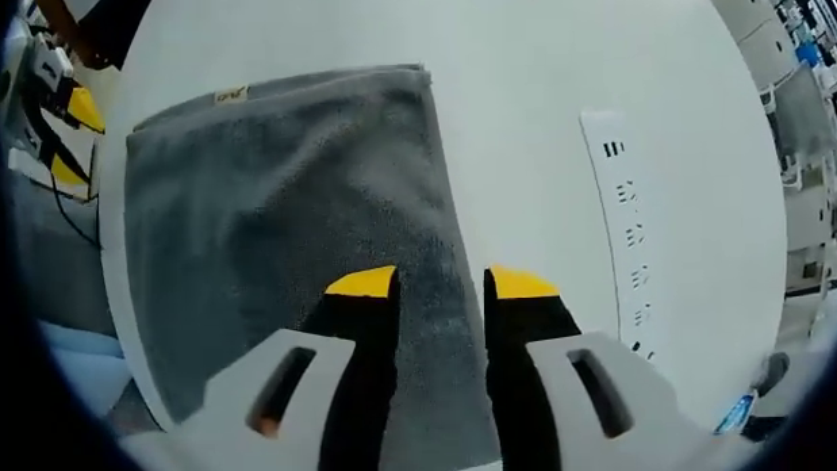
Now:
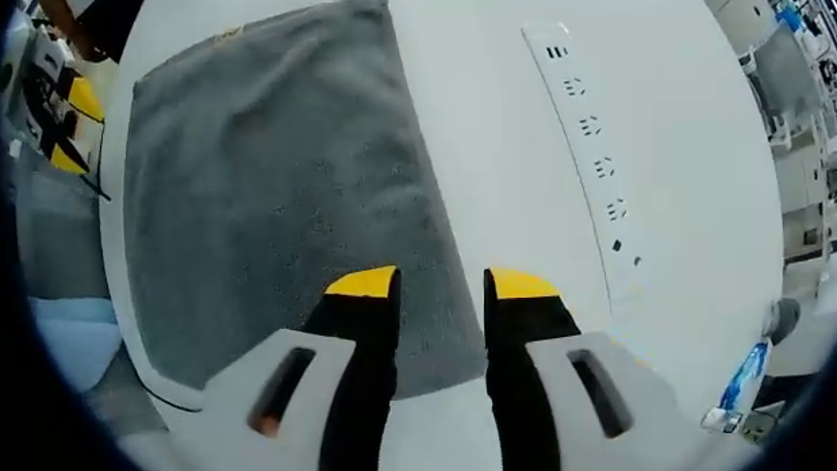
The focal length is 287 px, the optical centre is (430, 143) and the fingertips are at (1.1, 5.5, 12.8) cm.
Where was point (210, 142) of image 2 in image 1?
[218, 238]
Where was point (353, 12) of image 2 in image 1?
[387, 92]
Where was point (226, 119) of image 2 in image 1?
[234, 215]
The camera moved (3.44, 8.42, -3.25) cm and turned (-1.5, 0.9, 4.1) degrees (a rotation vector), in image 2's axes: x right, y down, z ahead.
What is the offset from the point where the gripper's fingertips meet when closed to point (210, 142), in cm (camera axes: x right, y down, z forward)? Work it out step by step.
In image 1: (218, 238)
Lens distortion: too large to triangulate
Depth by eye ≈ 20.3 cm
Right of the camera ≈ -19.9 cm
Down from the camera ≈ 0.0 cm
Offset = (right, down, depth) - fingertips = (-19.9, 0.0, 20.3) - (1.1, 5.5, 12.8) = (-21.0, -5.5, 7.5) cm
Is that point where the fingertips would close? no
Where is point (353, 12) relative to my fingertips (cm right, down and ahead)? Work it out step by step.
In image 1: (387, 92)
Lens distortion: too large to triangulate
Depth by eye ≈ 25.4 cm
Right of the camera ≈ -7.5 cm
Down from the camera ≈ -12.8 cm
Offset = (right, down, depth) - fingertips = (-7.5, -12.8, 25.4) - (1.1, 5.5, 12.8) = (-8.6, -18.3, 12.6) cm
Is that point where the fingertips would close? no
